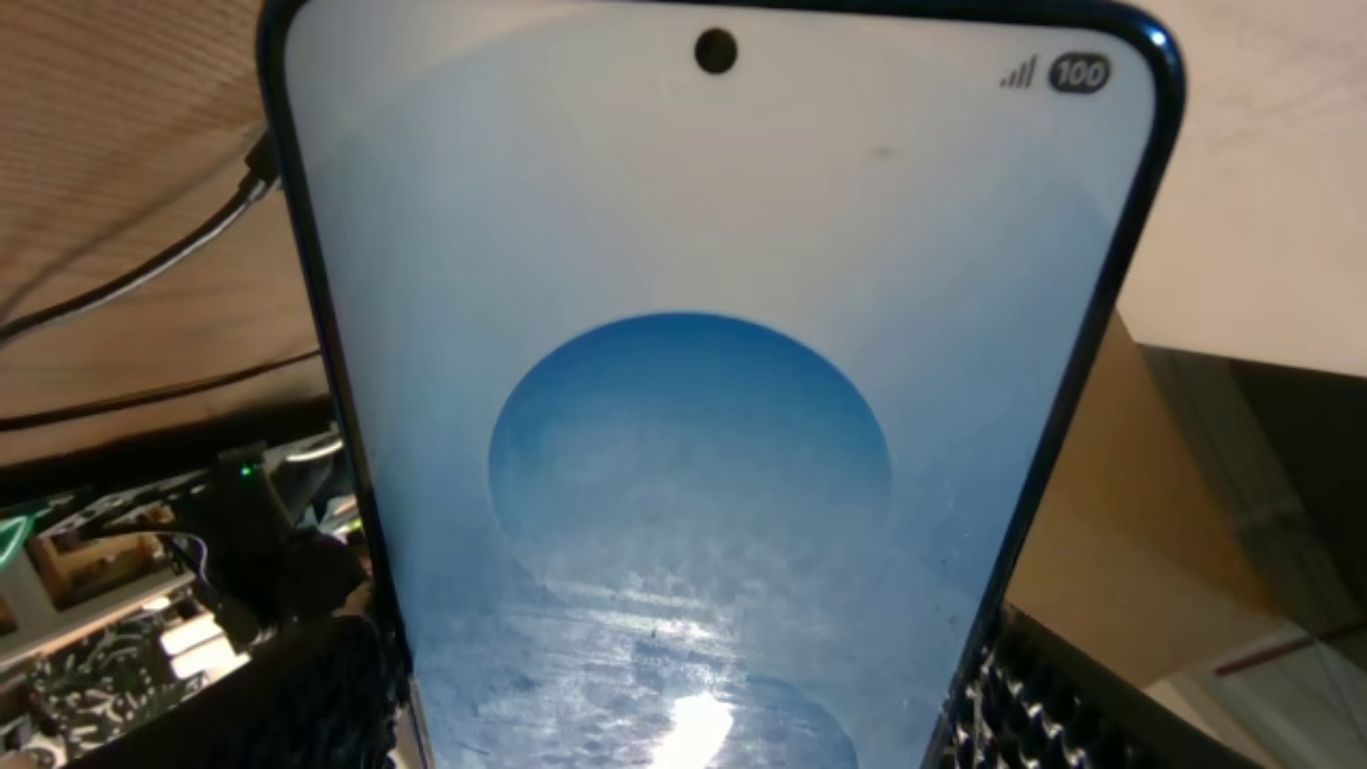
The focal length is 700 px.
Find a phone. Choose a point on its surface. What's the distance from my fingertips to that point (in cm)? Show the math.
Where the fingertips would meet: pixel (682, 631), depth ≈ 9.5 cm
Phone: pixel (718, 236), depth ≈ 6.2 cm
Ahead = object depth - fingertip depth = 6.2 - 9.5 = -3.3 cm
Right of the fingertips ≈ 0.4 cm
Down from the fingertips ≈ -4.7 cm
Total distance = √(ahead² + right² + down²) = √((-3.3)² + 0.4² + (-4.7)²) = 5.8 cm
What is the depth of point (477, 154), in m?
0.060
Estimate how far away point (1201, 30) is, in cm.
50.5
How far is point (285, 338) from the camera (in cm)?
35.3
